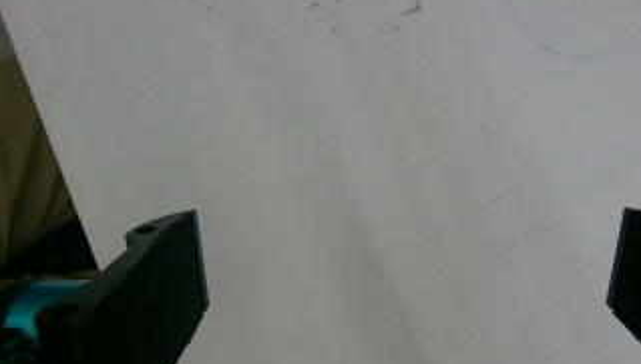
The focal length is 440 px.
please estimate depth for the spot at (621, 306)
(in mm) Number only. -> 89
please estimate depth for the spot at (183, 17)
(in mm) Number only. -> 292
please estimate depth for the spot at (529, 79)
(in mm) Number only. -> 263
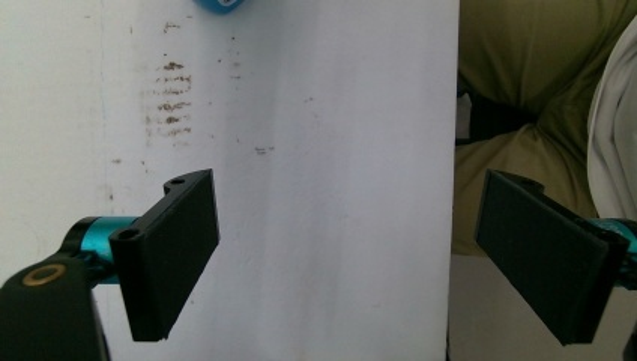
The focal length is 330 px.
please estimate depth for the spot at (589, 202)
(in mm) Number only. -> 364
please estimate depth for the spot at (90, 35)
(in mm) Number only. -> 273
please estimate depth for the spot at (245, 276)
(in mm) Number only. -> 278
